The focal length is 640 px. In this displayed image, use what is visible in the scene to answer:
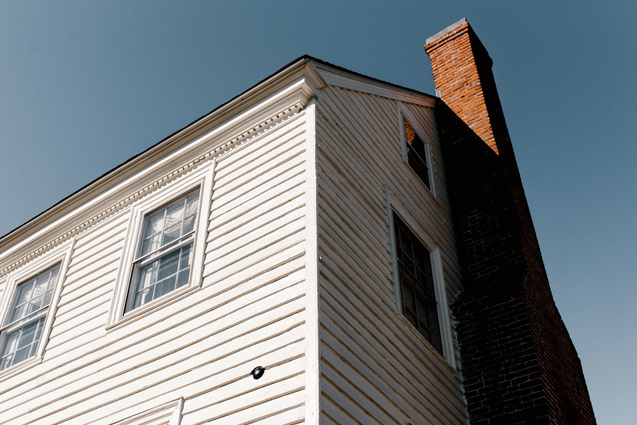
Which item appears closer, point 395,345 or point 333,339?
point 333,339

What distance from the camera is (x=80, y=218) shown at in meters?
9.48

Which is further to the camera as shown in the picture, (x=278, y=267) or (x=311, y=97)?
(x=311, y=97)

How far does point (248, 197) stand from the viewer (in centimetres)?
736

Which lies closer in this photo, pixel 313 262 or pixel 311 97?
pixel 313 262

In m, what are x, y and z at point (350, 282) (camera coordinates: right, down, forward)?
(0.32, 0.71, 6.55)

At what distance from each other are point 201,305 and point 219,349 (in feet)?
2.28

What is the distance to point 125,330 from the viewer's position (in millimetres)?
7285

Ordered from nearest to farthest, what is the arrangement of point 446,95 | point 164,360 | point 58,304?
point 164,360 < point 58,304 < point 446,95

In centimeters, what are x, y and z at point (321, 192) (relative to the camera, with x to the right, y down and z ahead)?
(3, -21, 676)

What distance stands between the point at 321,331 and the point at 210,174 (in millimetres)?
3214

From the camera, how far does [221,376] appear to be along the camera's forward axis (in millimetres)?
6006

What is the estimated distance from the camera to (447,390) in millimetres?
7752

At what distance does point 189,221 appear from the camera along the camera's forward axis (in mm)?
7995

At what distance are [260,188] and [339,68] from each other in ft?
7.44

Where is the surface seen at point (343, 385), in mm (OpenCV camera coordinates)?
(220, 1520, 5692)

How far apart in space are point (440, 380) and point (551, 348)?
6.83 ft

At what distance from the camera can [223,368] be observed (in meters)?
6.04

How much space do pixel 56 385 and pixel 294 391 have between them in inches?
142

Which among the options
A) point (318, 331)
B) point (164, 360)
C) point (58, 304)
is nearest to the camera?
point (318, 331)

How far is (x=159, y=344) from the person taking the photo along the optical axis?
6.81 metres

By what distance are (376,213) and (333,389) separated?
9.44 ft

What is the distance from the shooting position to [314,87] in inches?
305
